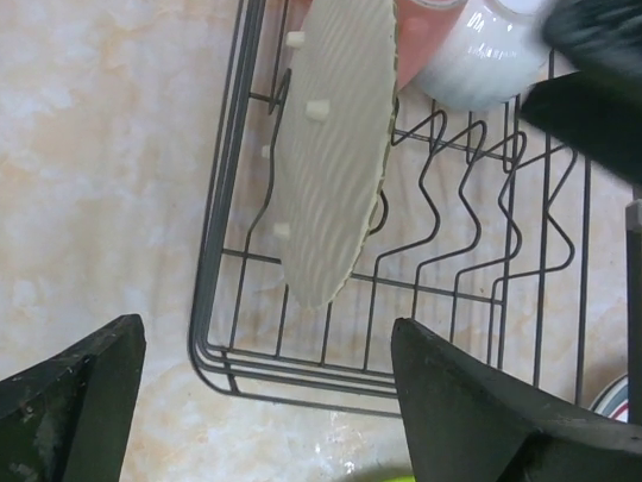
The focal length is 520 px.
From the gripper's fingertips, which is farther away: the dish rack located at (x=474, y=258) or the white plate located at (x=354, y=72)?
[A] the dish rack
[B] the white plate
[A]
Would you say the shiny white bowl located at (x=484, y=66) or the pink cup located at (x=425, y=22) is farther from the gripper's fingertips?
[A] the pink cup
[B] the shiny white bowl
[B]
